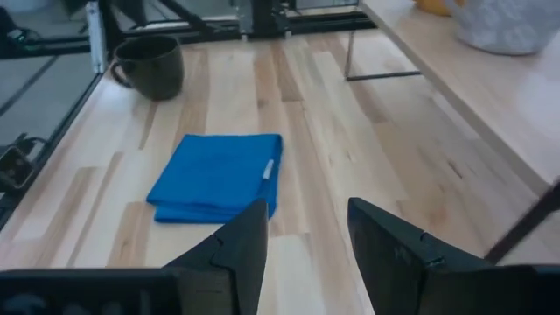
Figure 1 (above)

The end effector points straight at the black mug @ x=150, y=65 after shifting 22.3 centimetres left and 3.6 centimetres up.
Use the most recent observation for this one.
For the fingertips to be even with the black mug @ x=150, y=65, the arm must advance 38.5 centimetres.
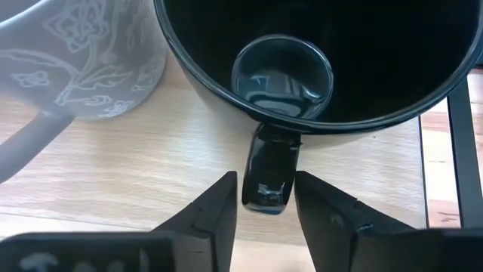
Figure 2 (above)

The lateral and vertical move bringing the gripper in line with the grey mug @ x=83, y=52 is 6.9 centimetres left and 5.3 centimetres up.
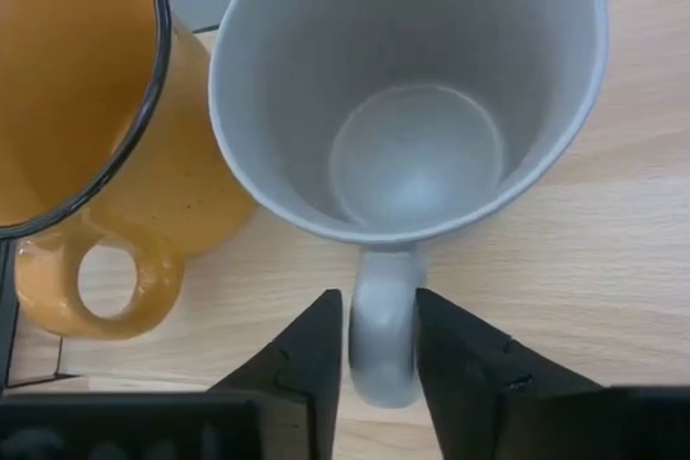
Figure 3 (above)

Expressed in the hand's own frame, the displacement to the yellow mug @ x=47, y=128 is 13.9 centimetres left, 3.4 centimetres up and 9.2 centimetres forward.
